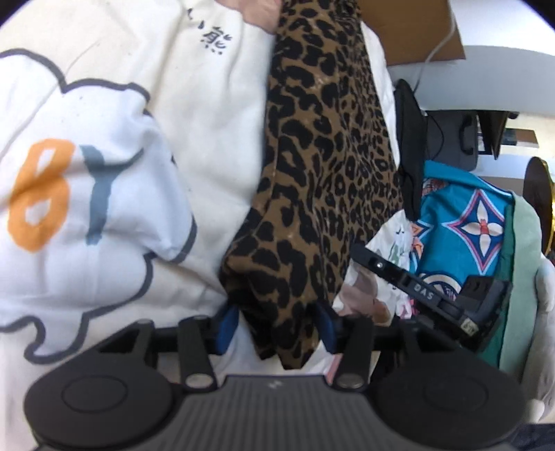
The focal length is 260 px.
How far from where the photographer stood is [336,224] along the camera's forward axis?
23.2cm

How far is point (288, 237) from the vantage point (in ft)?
0.496

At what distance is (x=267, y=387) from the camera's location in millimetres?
60

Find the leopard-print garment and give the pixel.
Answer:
(322, 180)

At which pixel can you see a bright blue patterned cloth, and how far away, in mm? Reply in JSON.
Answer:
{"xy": [465, 222], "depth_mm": 559}

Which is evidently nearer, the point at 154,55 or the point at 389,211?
the point at 154,55

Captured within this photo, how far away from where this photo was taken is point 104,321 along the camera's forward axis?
92 mm

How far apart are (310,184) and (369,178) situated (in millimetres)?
164

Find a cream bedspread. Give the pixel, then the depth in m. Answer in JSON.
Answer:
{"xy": [215, 115], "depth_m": 0.137}

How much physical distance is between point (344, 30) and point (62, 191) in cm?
30.0

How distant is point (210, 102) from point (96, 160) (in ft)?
0.260

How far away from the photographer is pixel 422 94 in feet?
1.719

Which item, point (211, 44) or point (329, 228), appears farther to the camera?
point (329, 228)

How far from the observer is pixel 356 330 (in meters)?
0.091

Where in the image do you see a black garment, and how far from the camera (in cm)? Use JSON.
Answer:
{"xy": [410, 146], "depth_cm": 46.9}

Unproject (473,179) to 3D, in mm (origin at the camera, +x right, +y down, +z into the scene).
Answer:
(567, -182, 546)

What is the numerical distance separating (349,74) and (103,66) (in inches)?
10.13

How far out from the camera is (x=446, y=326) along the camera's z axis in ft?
0.719

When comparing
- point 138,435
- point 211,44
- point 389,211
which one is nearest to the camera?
point 138,435

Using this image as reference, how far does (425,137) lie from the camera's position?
2.035 feet

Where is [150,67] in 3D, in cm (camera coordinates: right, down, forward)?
(-6.2, -8.7, 9.2)
